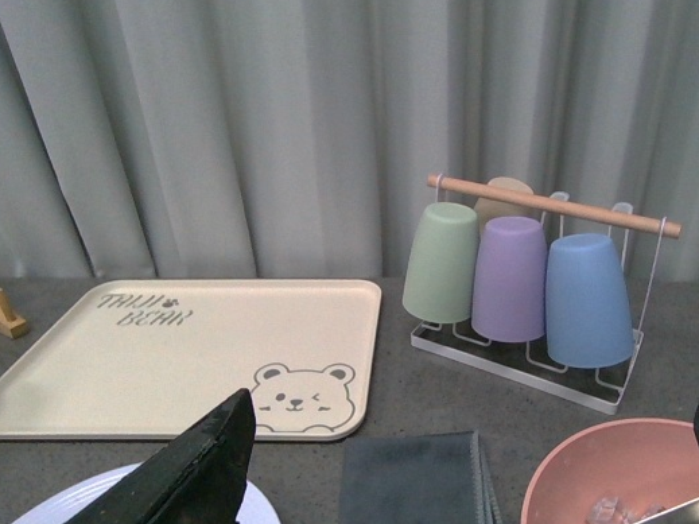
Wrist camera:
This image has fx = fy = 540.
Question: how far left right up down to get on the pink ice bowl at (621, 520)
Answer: right 13.2 cm, down 26.0 cm

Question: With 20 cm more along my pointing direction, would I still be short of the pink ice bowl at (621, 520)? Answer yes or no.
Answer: no

